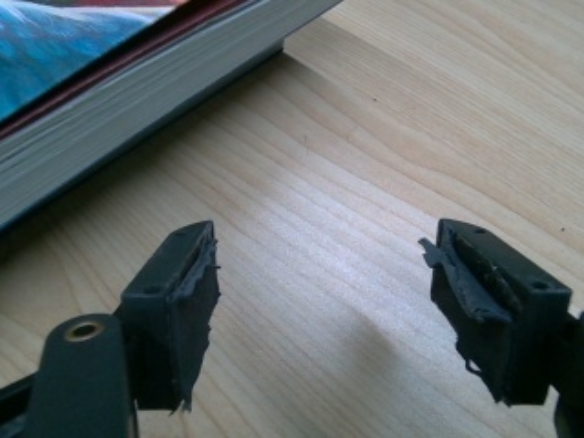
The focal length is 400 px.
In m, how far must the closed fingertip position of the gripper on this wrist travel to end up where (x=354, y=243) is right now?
0.028

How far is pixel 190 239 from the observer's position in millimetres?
84

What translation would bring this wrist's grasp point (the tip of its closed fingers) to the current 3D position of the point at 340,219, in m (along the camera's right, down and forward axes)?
(0.008, -0.006, 0.029)

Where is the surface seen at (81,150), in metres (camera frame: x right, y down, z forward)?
(-0.051, -0.017, 0.096)

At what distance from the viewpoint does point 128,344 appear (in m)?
0.064

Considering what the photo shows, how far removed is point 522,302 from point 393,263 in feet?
0.227

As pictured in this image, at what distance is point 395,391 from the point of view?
0.374 ft

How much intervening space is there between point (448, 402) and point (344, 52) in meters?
0.153

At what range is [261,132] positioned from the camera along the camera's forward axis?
0.517ft

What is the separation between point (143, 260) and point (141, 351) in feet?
0.216

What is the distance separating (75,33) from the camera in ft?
0.291

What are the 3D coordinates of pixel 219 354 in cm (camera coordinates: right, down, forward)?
(-2.1, 3.9, 11.4)

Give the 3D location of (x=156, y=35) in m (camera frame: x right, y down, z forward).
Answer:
(-0.032, -0.043, 0.092)

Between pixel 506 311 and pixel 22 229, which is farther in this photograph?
pixel 22 229

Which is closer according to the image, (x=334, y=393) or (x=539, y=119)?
(x=334, y=393)

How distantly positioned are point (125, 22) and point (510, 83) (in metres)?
0.176

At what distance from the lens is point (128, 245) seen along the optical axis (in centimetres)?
12.7

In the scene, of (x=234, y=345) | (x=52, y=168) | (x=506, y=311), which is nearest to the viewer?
(x=506, y=311)

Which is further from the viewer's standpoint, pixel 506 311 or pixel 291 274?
pixel 291 274

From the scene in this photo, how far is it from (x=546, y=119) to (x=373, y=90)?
0.266 feet

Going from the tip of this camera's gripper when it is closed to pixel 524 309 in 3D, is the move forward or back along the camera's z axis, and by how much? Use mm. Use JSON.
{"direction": "back", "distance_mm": 47}

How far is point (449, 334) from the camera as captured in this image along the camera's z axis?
124 mm

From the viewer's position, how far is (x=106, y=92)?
0.090 m

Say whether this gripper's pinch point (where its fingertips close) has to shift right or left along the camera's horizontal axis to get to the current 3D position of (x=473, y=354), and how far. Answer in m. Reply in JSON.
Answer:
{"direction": "right", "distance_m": 0.027}

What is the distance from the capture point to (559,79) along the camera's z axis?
0.639 ft

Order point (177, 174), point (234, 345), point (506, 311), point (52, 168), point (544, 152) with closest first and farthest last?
point (506, 311) → point (52, 168) → point (234, 345) → point (177, 174) → point (544, 152)

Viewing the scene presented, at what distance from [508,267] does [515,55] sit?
0.575 feet
